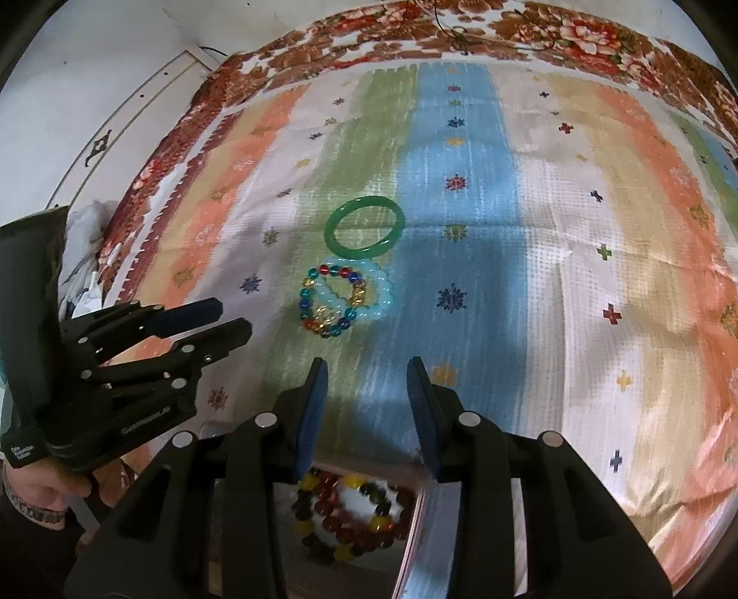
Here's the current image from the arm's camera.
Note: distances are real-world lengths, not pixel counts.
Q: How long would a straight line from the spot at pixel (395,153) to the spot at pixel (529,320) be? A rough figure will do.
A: It comes to 22 centimetres.
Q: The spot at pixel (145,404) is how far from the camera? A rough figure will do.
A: Close to 8 centimetres.
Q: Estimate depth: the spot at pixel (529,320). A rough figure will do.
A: 18 centimetres or so.
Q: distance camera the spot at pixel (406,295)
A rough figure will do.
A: I'd estimate 22 centimetres.
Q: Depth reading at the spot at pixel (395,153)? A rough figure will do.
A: It's roughly 28 centimetres from the lens.
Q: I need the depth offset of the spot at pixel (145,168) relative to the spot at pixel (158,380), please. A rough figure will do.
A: Depth difference is 47 centimetres.
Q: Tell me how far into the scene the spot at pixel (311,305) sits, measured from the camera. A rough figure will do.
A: About 24 centimetres.
